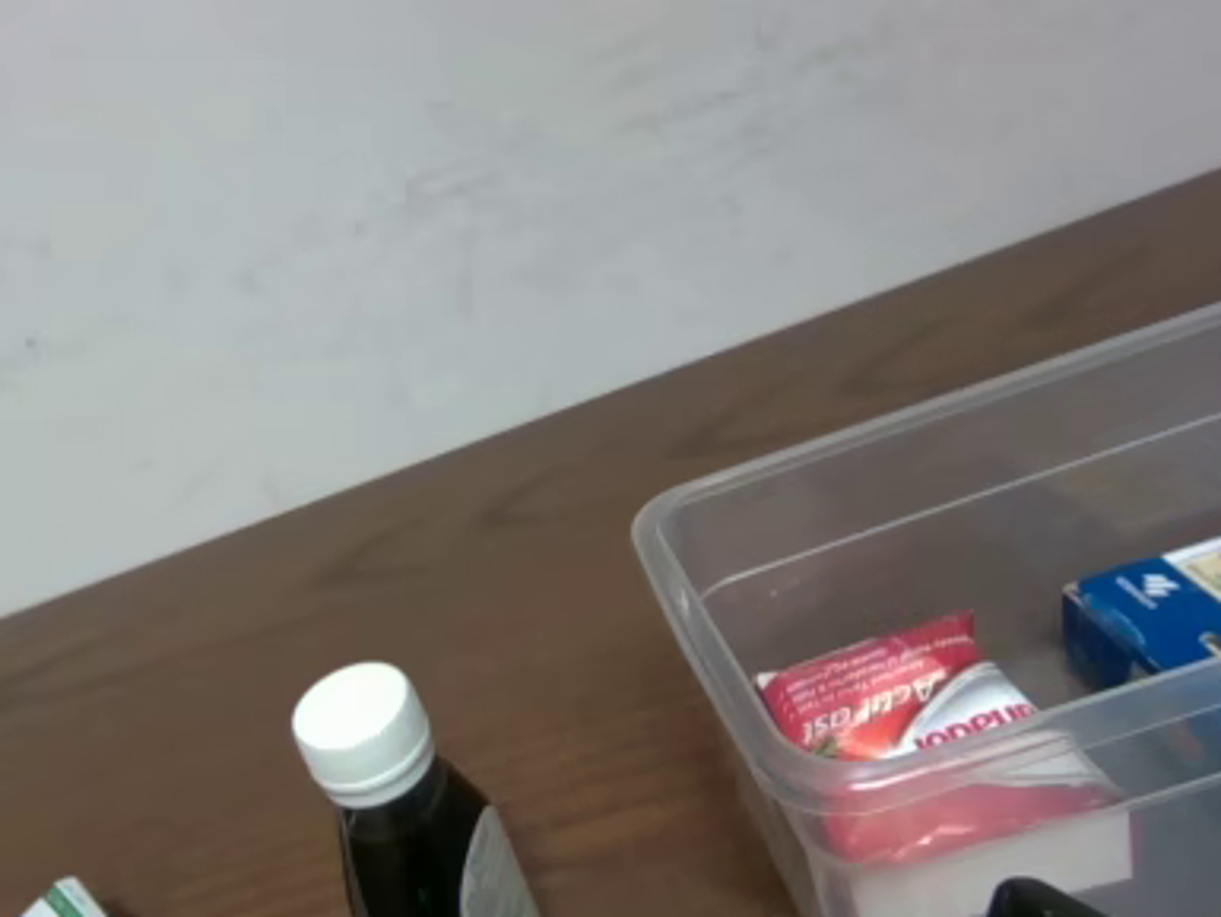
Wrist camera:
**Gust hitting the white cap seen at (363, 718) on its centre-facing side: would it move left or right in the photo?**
left

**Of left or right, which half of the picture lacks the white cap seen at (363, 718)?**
right

